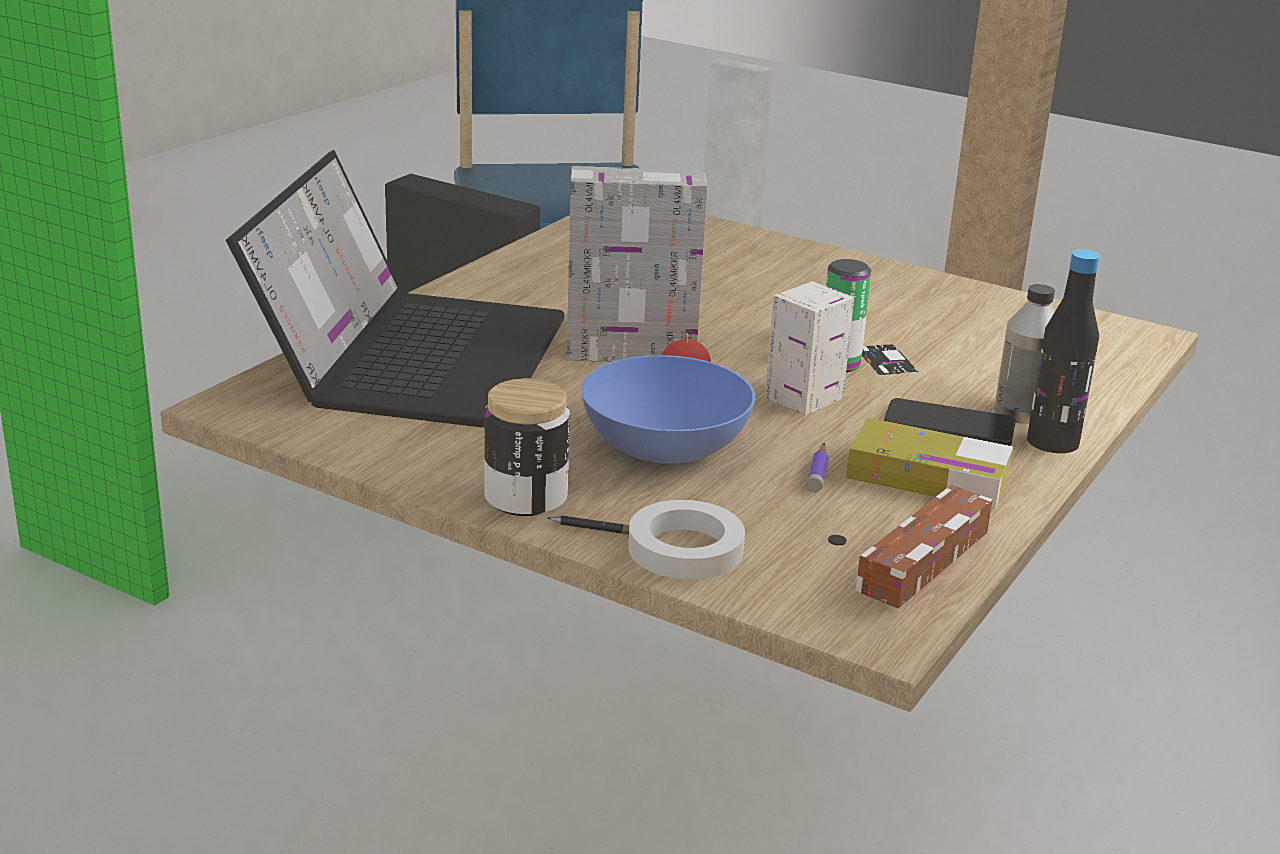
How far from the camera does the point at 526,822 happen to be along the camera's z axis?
2.478 m

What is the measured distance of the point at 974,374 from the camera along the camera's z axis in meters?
2.059

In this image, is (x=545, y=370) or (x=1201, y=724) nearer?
(x=545, y=370)

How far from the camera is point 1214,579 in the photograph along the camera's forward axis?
3.192 metres

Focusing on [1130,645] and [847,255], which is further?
[1130,645]

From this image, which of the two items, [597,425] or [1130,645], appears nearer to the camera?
[597,425]

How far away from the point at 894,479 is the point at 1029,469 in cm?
17.0

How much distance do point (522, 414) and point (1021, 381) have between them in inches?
24.76

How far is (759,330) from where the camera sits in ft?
7.068

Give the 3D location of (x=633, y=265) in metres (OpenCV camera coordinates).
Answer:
(-0.008, -0.196, 1.988)

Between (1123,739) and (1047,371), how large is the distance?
3.644 feet

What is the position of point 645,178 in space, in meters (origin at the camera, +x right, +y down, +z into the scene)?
(0.007, -0.297, 1.958)

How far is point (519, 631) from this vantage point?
2932 millimetres

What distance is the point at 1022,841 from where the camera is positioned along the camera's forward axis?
8.158ft

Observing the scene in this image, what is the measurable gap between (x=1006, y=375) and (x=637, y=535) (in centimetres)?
55.6

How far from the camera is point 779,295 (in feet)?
6.275

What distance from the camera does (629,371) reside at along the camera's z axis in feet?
6.222
